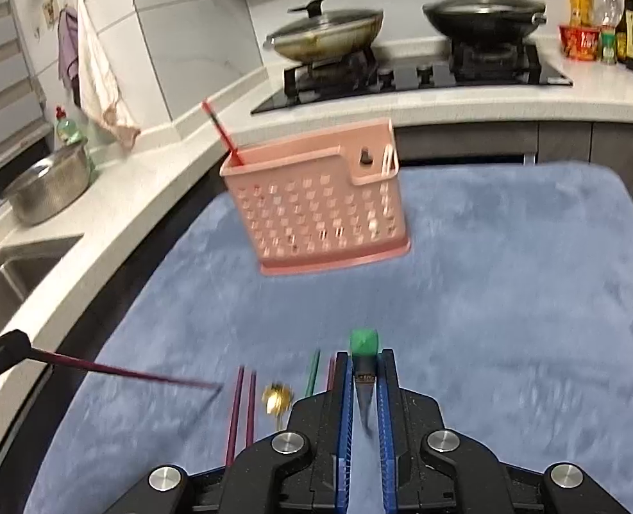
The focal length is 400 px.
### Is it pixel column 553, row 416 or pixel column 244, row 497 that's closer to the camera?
pixel column 244, row 497

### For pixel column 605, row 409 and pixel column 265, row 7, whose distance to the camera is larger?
pixel column 265, row 7

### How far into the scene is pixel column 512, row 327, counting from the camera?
0.334 m

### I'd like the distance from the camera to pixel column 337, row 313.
0.413 m

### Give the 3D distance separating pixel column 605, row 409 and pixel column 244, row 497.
0.311 m

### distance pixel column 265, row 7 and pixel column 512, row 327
1.320 m

